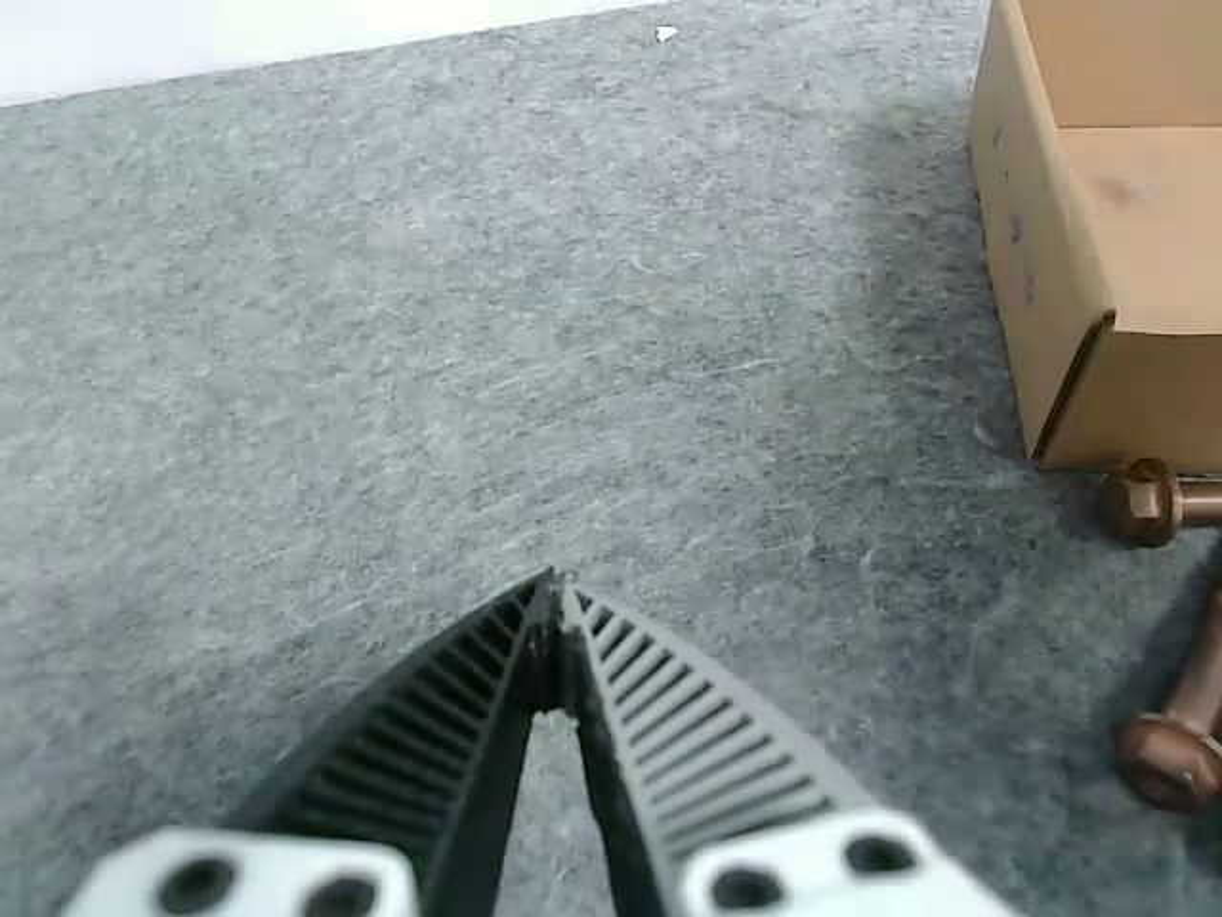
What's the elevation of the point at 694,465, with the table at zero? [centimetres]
Around 0.0 cm

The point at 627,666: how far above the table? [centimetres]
Around 8.4 cm

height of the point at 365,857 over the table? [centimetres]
Around 10.7 cm

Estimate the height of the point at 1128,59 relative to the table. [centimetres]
Around 2.5 cm

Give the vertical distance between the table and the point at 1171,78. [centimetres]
Around 1.8 cm

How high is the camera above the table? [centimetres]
Around 18.2 cm

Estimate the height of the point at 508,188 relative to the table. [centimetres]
Around 0.0 cm

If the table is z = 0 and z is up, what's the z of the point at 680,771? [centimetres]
Around 9.3 cm

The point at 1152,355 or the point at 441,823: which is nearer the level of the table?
The point at 1152,355

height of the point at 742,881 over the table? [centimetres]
Around 10.2 cm

